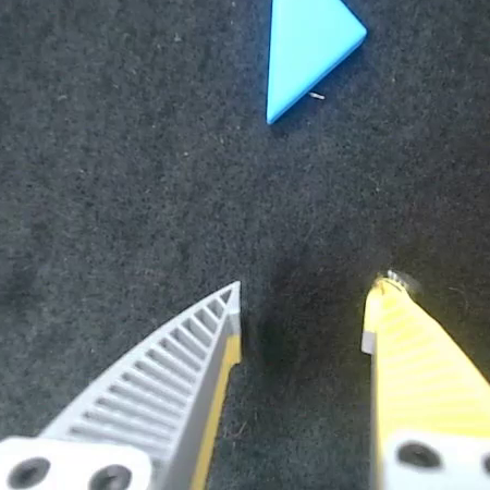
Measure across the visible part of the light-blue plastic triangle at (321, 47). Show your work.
Real size ≈ 2.3 cm
Edges: (269, 44), (355, 49)
Size in the image = √((355 − 269)² + (49 − 44)²) = 86 px
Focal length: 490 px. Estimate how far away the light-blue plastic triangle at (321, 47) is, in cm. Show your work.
Depth = focal length × real size ÷ size in the image = 490 × 2.3 ÷ 86 = 13.1 cm
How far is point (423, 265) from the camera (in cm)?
13.8
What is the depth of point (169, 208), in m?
0.14
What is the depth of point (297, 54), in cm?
13.2
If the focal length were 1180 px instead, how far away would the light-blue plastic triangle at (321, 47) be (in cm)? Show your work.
Depth = focal length × real size ÷ size in the image = 1180 × 2.3 ÷ 86 = 31.6 cm
